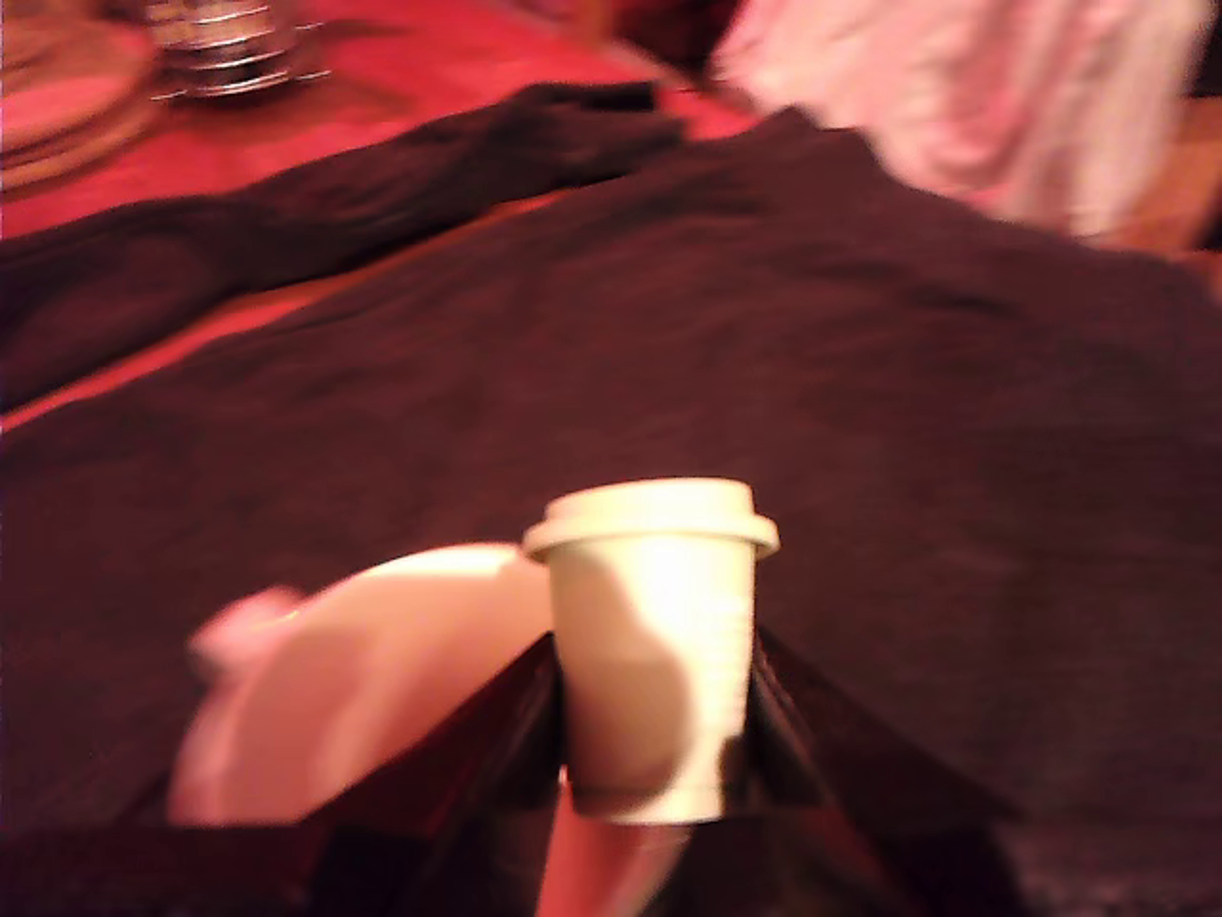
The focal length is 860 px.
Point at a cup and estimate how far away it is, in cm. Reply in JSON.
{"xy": [652, 558], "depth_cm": 10.5}
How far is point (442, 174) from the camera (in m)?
0.39
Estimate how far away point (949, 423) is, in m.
0.30
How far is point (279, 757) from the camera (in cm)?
15.4
